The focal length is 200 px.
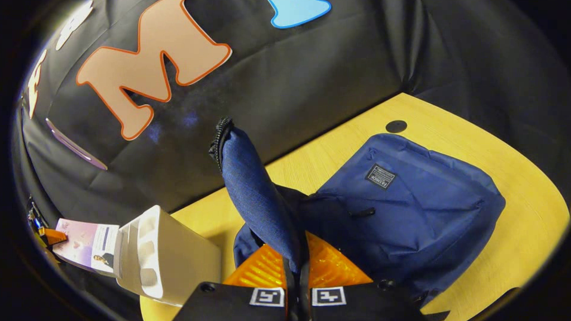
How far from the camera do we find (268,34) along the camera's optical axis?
30.9cm

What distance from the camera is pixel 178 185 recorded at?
0.497 m

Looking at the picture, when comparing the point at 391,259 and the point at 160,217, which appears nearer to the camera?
the point at 391,259

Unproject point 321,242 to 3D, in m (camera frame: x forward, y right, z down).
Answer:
(0.116, 0.023, 0.063)

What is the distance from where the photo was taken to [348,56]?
352 mm

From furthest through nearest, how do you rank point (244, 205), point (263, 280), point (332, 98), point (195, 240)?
1. point (332, 98)
2. point (195, 240)
3. point (244, 205)
4. point (263, 280)

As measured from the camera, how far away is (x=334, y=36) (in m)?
0.320

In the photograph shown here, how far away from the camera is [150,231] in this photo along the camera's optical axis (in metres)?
0.292

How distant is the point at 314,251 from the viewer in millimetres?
106

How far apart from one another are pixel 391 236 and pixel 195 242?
13.72 inches

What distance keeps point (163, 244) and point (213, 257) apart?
0.394 feet

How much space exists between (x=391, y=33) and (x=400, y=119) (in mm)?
255

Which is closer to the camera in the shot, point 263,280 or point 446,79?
point 263,280

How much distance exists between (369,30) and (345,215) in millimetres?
447

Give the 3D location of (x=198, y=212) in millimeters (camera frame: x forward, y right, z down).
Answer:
(509, -260, 177)

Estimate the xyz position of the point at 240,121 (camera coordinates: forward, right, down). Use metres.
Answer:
(0.415, -0.104, -0.099)

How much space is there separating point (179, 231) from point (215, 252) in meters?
0.097

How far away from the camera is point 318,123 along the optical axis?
0.451 meters

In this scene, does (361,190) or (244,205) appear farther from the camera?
(361,190)

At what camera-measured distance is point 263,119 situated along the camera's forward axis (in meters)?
0.421

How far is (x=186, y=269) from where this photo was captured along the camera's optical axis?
25.5 cm

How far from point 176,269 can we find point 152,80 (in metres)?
0.432

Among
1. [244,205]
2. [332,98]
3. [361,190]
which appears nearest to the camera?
[244,205]
